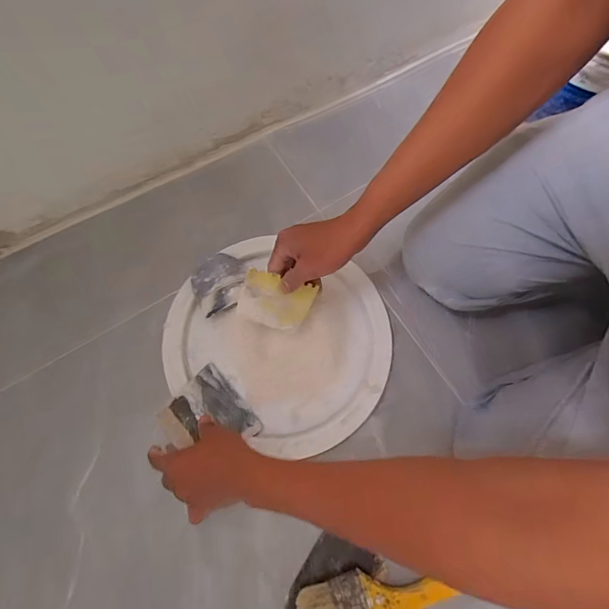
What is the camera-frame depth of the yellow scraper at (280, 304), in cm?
47.1
